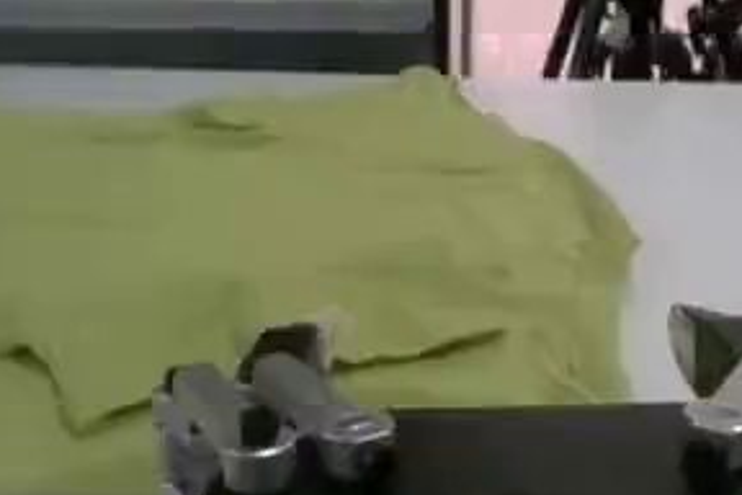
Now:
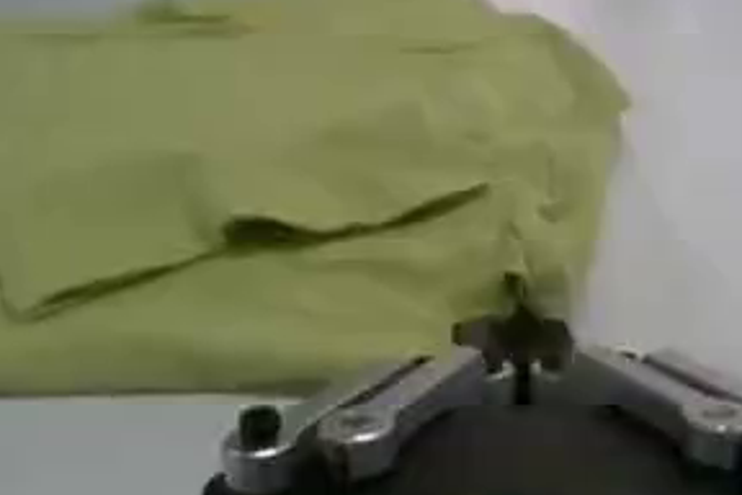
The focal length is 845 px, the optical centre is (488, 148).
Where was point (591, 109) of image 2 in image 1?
[604, 245]
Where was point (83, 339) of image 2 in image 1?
[140, 458]
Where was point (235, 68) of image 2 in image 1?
[268, 181]
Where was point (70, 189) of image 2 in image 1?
[119, 302]
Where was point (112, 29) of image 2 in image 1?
[148, 132]
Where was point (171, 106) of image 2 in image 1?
[209, 219]
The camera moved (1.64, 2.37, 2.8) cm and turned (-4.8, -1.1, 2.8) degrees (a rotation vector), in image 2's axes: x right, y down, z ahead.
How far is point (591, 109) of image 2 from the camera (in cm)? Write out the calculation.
Same point in image 1: (604, 245)
Lens distortion: small
Without the rotation = (604, 245) rotated by (4.8, 1.1, -2.8) degrees = (623, 168)
Shift in y = 168 − 109 = 59 px
Pixels from centre = 168 − 148 = 20 px
Depth = (focal length × move down − pixels from centre × move ahead) / shift = (845 × 2.37 − 20 × 2.8) / 59 = (2002.65 − 56) / 59 = 1946.65 / 59 = 33.0 cm
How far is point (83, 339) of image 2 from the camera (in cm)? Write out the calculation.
Same point in image 1: (140, 458)
Lens distortion: small
Without the rotation = (140, 458) rotated by (4.8, 1.1, -2.8) degrees = (181, 393)
Shift in x = 181 − 83 = 98 px
Pixels from centre = 181 − 488 = -307 px
Depth = (focal length × move right − pixels from centre × move ahead) / shift = (845 × 1.64 − (-307) × 2.8) / 98 = (1385.8 − (-859.6)) / 98 = 2245.4 / 98 = 22.9 cm
